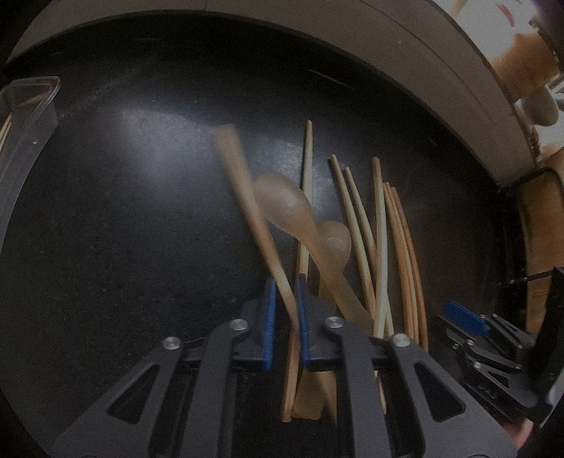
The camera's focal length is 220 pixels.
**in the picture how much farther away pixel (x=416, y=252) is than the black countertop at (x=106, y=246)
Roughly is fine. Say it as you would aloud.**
eighty-two millimetres

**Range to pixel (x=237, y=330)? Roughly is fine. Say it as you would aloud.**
seventy-six millimetres

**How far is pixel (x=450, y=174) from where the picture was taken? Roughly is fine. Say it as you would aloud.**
two hundred sixty millimetres

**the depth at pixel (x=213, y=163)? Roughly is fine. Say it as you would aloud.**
one hundred thirty-eight millimetres

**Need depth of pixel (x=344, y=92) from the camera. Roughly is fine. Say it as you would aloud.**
two hundred eleven millimetres

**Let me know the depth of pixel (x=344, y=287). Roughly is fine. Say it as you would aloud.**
one hundred twenty-eight millimetres

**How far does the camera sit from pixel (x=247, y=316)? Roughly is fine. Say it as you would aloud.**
ninety millimetres

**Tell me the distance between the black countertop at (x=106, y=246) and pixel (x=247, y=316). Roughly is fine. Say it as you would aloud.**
ninety-nine millimetres

